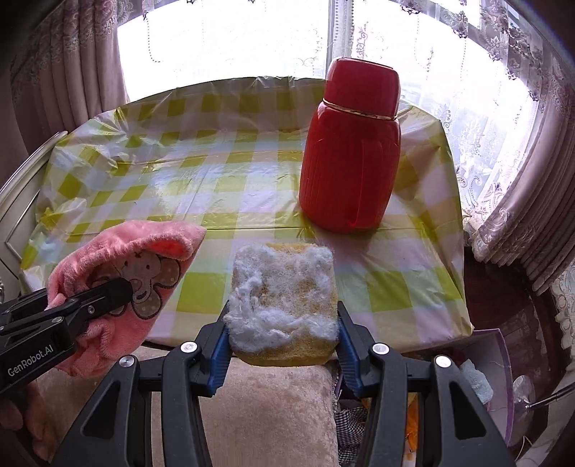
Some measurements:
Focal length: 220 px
1. Compared to point (381, 137), how much farther from the lens is point (386, 254)?
a: 4.8 cm b: 8.1 cm
b
2. Point (432, 260) or point (418, 197), which one's closer?
a: point (418, 197) b: point (432, 260)
b
3. Find the distance between point (311, 204) and the camera.
a: 65.2 cm b: 29.9 cm c: 142.2 cm d: 13.7 cm
b
4. Find the depth of point (432, 313).
a: 10.5 cm b: 22.1 cm
b
5. Camera distance of point (129, 171)?
a: 22.5 cm b: 44.4 cm
b
